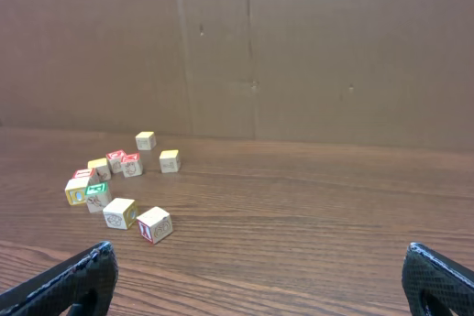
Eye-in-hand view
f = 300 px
Operator: Does the pale wooden letter cube at x=155, y=224 span less than 3 cm in width?
Robot: No.
Operator: With respect to the pale wooden letter cube at x=155, y=224, does the red-and-white block at x=130, y=160 appear down or up in the frame?
Robot: Up.
Operator: camera frame: the location of the red-and-white block at x=130, y=160 relative to the pale block at x=98, y=195, as left/right, up/down, forward/back distances?
Robot: 0.8 cm to the right; 4.7 cm up; 9.0 cm forward.
